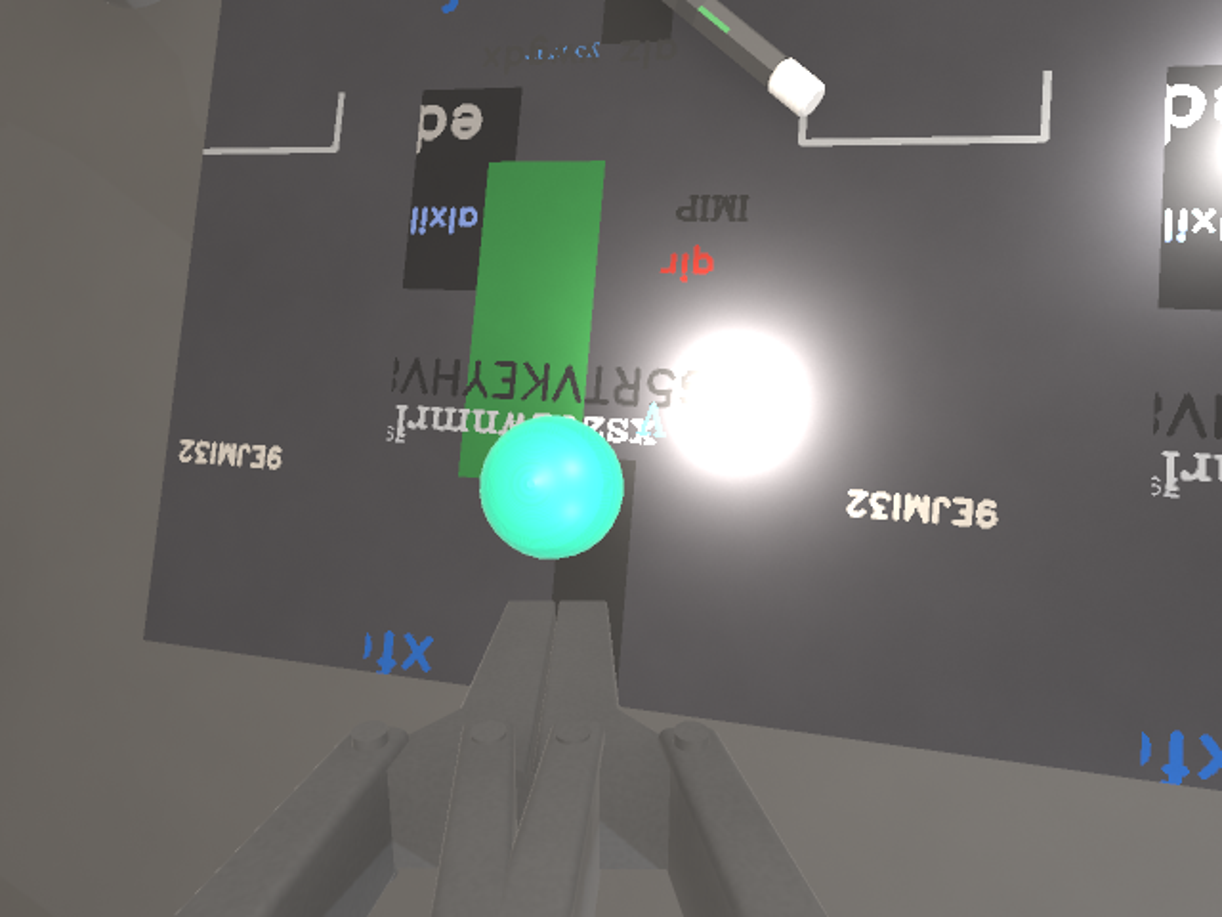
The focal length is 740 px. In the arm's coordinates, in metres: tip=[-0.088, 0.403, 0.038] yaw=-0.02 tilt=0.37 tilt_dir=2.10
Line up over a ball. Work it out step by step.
Ball: at (550, 488)
Spot straight below the gripper: (629, 593)
Error right in the image ≈ -0.013 m
Error up in the image ≈ 0.030 m
Image right, in the arm's axes = (cos(yaw), sin(yaw)) = (cos(-0.02), sin(-0.02)) = (1.000, -0.020)
Image up, in the arm's axes = (-sin(yaw), cos(yaw)) = (0.020, 1.000)
Move = error right · image right + error up · image up = -0.013 · (1.000, -0.020) + 0.030 · (0.020, 1.000) = (-0.012, 0.030) m
Target = tip + move = (-0.088, 0.403) + (-0.012, 0.030) = (-0.100, 0.433) m
Length of the move = √((-0.012)² + 0.030²) = 0.032 m
Lined up already (within 0.02 m)? 0.032 ≥ 0.02, so no
